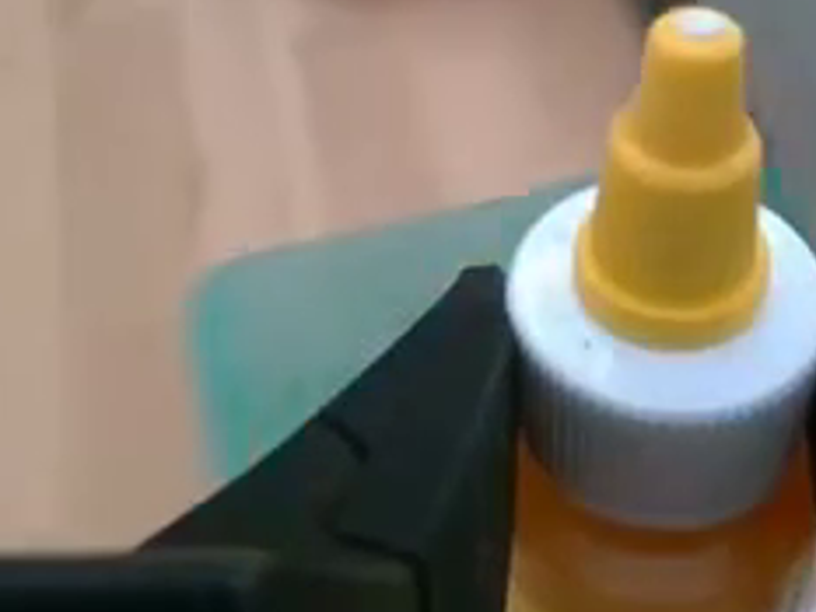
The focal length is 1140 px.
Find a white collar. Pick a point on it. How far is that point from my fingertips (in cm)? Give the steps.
Where the fingertips would meet: at (633, 346), depth ≈ 10.9 cm
White collar: at (670, 428), depth ≈ 8.5 cm
Ahead = object depth − fingertip depth = 8.5 − 10.9 = -2.4 cm
Right of the fingertips ≈ 0.1 cm
Down from the fingertips ≈ 0.2 cm
Straight-line distance = √(ahead² + right² + down²) = √((-2.4)² + 0.1² + 0.2²) = 2.4 cm
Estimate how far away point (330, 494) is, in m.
0.065
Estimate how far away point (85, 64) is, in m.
0.454
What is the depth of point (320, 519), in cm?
6.2
